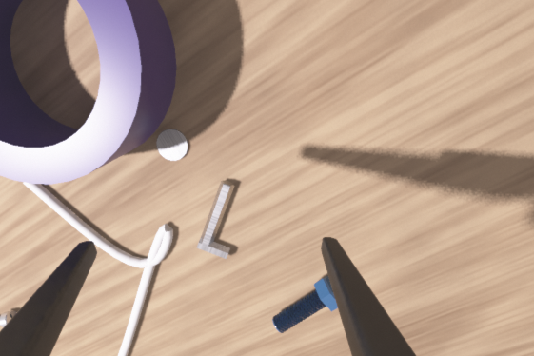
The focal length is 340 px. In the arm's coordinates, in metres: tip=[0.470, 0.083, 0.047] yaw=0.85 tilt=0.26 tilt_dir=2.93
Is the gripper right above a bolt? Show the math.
Bolt: at (306, 306)
Where the gripper would land: (241, 169)
Offset right in the picture: about 0.041 m
Offset up in the picture: about -0.082 m
Picture right, in the arm's axes = (cos(yaw), sin(yaw)) = (cos(0.85), sin(0.85)) = (0.660, 0.751)
Picture up, in the arm's axes = (-sin(yaw), cos(yaw)) = (-0.751, 0.660)
Move = offset right * picture right + offset up * picture up = 0.041 * (0.660, 0.751) + (-0.082) * (-0.751, 0.660) = (0.089, -0.023) m
New position = tip + move = (0.470, 0.083) + (0.089, -0.023) = (0.559, 0.060) m
Length of the move = sqrt(0.089^2 + (-0.023)^2) = 0.092 m
Lined up (within 0.02 m)? 0.092 >= 0.02, so no
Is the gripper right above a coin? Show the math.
Coin: at (172, 145)
Where the gripper would land: (241, 169)
Offset right in the picture: about -0.038 m
Offset up in the picture: about 0.015 m
Picture right, in the arm's axes = (cos(yaw), sin(yaw)) = (cos(0.85), sin(0.85)) = (0.660, 0.751)
Picture up, in the arm's axes = (-sin(yaw), cos(yaw)) = (-0.751, 0.660)
Move = offset right * picture right + offset up * picture up = -0.038 * (0.660, 0.751) + 0.015 * (-0.751, 0.660) = (-0.036, -0.019) m
New position = tip + move = (0.470, 0.083) + (-0.036, -0.019) = (0.434, 0.064) m
Length of the move = sqrt((-0.036)^2 + (-0.019)^2) = 0.041 m
Lined up (within 0.02 m)? 0.041 >= 0.02, so no
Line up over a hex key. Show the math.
Hex key: at (216, 221)
Where the gripper would land: (241, 169)
Offset right in the picture: about -0.014 m
Offset up in the picture: about -0.030 m
Picture right, in the arm's axes = (cos(yaw), sin(yaw)) = (cos(0.85), sin(0.85)) = (0.660, 0.751)
Picture up, in the arm's axes = (-sin(yaw), cos(yaw)) = (-0.751, 0.660)
Move = offset right * picture right + offset up * picture up = -0.014 * (0.660, 0.751) + (-0.030) * (-0.751, 0.660) = (0.013, -0.030) m
New position = tip + move = (0.470, 0.083) + (0.013, -0.030) = (0.483, 0.053) m
Length of the move = sqrt(0.013^2 + (-0.030)^2) = 0.033 m
Already lined up (within 0.02 m)? 0.033 >= 0.02, so no
